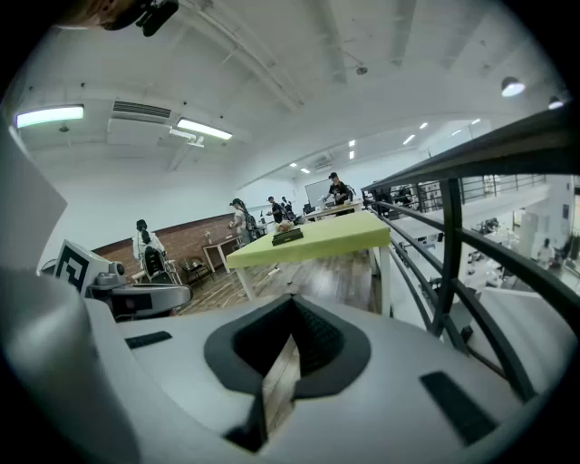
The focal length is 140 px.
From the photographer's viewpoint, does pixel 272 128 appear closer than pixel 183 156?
No

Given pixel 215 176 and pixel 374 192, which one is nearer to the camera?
pixel 374 192

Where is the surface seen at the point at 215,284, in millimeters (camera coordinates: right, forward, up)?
(-1507, 2421, -1074)

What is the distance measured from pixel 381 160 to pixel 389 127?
9.134ft

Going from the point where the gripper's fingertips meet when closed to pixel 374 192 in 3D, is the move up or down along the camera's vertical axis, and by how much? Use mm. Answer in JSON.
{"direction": "up", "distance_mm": 501}

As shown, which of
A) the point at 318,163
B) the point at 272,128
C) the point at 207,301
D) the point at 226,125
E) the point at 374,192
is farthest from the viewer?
the point at 318,163

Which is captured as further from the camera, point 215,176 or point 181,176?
point 215,176

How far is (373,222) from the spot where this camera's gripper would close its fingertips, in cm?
86.4

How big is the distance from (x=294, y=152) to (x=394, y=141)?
13.234 ft

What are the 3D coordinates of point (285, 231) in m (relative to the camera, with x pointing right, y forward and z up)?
(-0.051, 1.142, -0.012)

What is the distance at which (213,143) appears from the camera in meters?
2.853

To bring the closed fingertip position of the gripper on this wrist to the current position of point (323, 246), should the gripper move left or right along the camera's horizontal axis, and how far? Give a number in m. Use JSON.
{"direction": "right", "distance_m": 0.192}

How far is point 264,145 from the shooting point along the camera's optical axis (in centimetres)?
333.5

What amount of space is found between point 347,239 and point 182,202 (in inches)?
143.27

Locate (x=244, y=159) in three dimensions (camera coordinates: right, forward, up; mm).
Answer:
(-1391, 3695, 2116)

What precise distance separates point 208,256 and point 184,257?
630 mm

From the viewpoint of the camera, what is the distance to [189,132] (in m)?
2.029

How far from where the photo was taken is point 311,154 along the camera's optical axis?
2984 millimetres

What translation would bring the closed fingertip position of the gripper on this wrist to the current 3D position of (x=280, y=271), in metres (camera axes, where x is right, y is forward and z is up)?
(-0.173, 2.160, -0.649)

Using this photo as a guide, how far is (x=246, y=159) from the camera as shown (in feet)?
12.068

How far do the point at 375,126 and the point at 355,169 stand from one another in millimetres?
3016

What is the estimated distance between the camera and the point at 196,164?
10.097ft

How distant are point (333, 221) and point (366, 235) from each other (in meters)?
0.564

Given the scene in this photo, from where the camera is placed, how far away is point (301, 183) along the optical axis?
20.413 feet

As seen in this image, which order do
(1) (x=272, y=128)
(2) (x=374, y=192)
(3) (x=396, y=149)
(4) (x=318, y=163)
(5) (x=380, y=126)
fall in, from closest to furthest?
1. (2) (x=374, y=192)
2. (5) (x=380, y=126)
3. (1) (x=272, y=128)
4. (3) (x=396, y=149)
5. (4) (x=318, y=163)

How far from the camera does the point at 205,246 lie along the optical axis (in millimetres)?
3088

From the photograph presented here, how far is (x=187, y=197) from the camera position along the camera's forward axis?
2.861 meters
